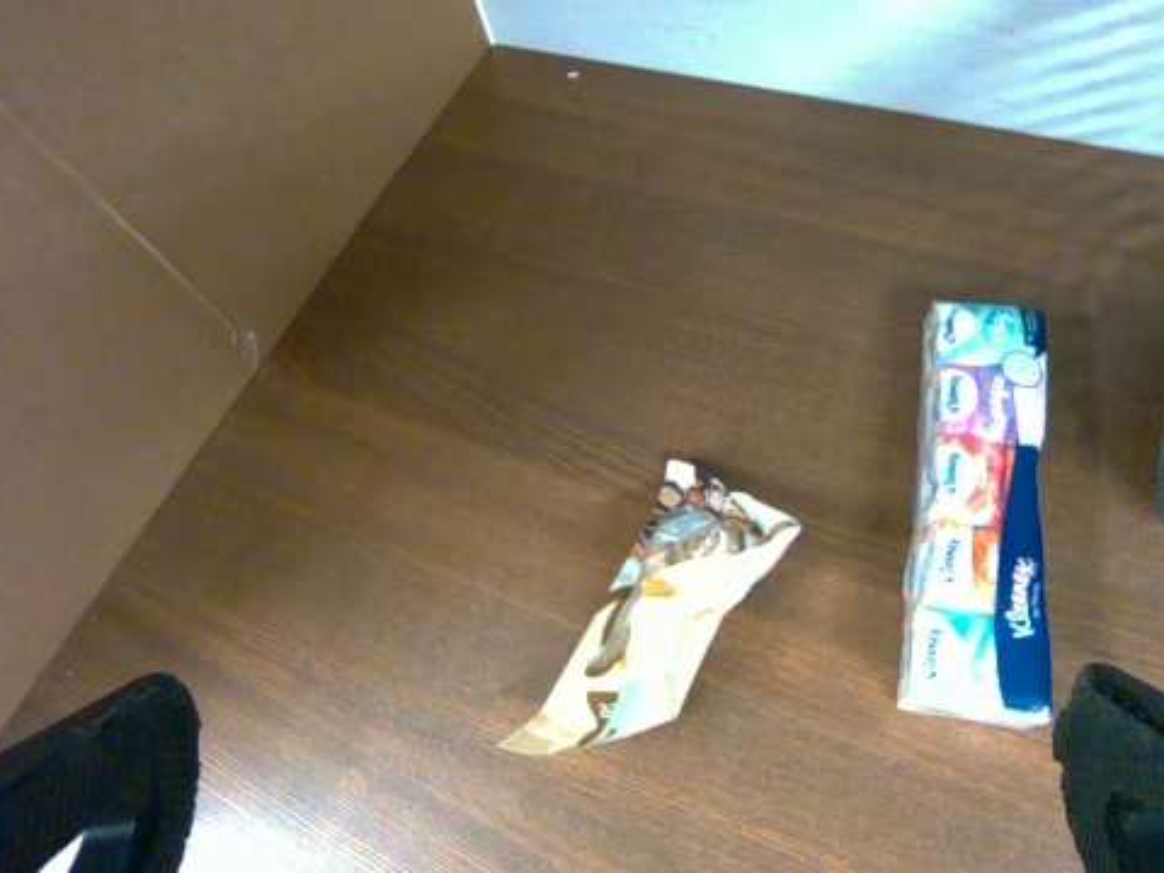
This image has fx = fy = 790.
Which direction, left or right, must x grow across the image so that the colourful tissue pack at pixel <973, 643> gets a larger x than the small beige packet at pixel <716, 537>? right
After a left-right flip of the image, is the colourful tissue pack to the left or right of the small beige packet at pixel <716, 537>? left
